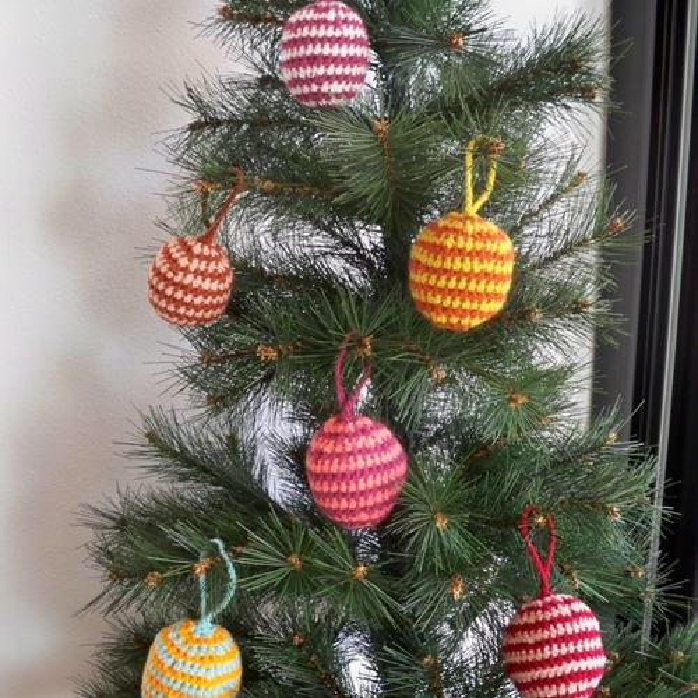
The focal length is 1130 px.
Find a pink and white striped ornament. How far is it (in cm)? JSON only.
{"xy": [355, 462], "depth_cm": 64.3}
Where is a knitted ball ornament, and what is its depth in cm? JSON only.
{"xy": [462, 263], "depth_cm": 63.4}
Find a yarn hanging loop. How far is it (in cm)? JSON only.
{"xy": [204, 592], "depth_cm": 68.9}
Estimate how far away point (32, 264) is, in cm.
93.4
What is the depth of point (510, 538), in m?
0.73
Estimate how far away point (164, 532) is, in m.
0.78
